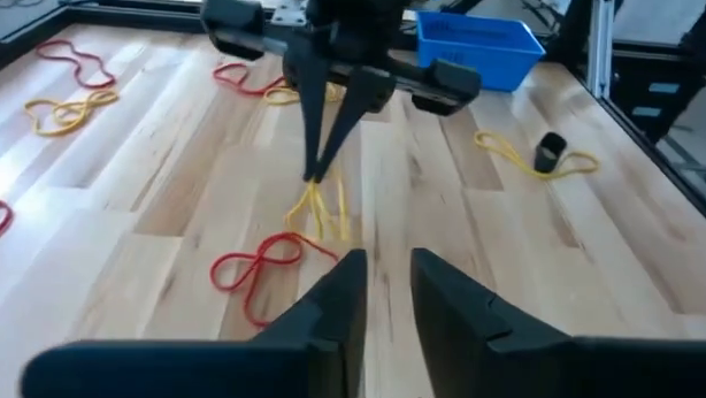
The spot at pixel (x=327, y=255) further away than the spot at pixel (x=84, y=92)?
no
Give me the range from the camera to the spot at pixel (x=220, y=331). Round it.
around 23 cm
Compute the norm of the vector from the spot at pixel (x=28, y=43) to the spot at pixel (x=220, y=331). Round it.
around 48 cm
